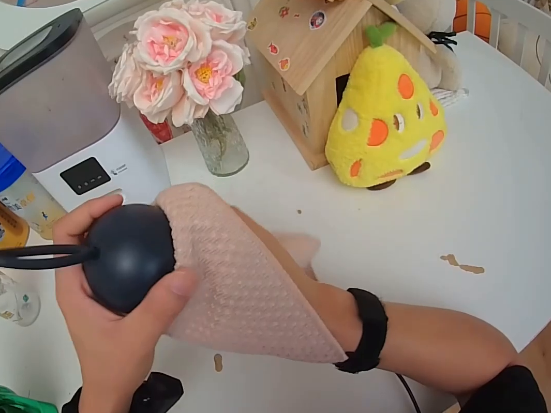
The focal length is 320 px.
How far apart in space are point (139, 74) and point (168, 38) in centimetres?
5.7

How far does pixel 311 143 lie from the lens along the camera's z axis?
479 mm

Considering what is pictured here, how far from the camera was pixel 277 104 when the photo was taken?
22.09 inches

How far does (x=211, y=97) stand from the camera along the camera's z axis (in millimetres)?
341

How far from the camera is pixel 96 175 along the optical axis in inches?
15.41

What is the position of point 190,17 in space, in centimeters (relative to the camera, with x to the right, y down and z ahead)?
(-9.0, -21.7, 31.0)

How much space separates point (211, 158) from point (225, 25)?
0.23 m

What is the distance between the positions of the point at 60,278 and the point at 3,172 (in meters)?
0.35

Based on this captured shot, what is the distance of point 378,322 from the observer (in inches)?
8.44

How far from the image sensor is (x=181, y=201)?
18.9 cm

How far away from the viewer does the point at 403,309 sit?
230 mm

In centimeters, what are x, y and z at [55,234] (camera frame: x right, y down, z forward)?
(-13.5, 1.9, 16.4)

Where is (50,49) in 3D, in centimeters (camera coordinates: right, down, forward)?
(-23.7, -17.3, 25.1)

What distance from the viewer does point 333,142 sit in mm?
414

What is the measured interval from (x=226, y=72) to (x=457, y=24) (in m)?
0.83

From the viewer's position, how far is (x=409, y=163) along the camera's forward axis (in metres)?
0.41
